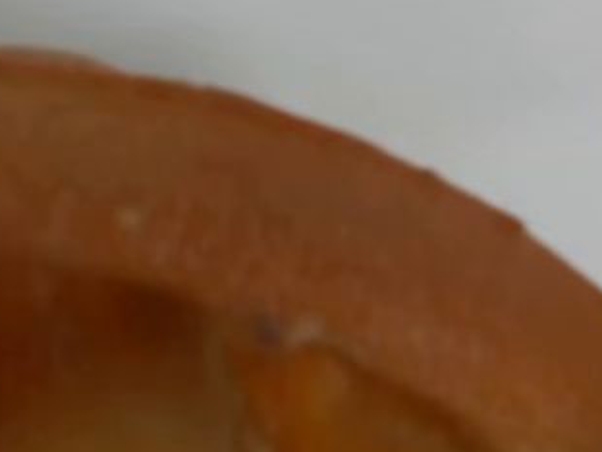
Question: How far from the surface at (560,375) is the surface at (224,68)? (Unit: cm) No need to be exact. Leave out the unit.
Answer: 11

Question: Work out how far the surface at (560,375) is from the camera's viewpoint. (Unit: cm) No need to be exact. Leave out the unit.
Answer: 7

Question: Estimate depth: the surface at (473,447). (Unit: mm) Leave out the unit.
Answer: 72

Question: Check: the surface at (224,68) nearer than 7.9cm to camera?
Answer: No

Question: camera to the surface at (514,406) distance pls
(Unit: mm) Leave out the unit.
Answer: 72

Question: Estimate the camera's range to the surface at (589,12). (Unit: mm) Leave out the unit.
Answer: 177

